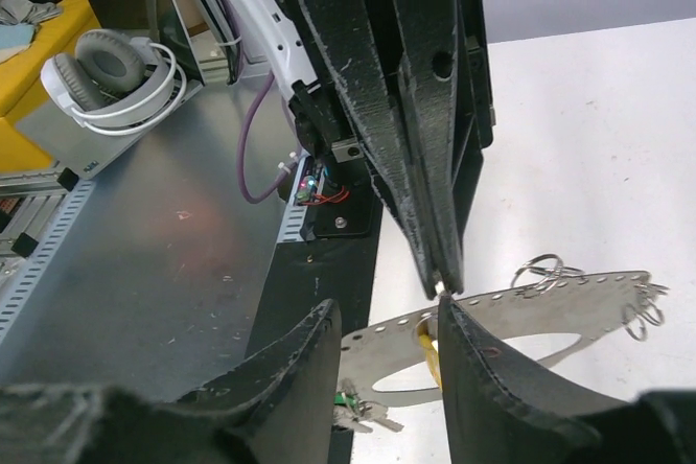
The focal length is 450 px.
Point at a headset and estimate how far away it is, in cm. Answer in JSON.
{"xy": [116, 78], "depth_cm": 74.9}
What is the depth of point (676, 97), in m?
0.541
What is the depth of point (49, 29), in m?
2.060
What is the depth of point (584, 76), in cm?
59.4
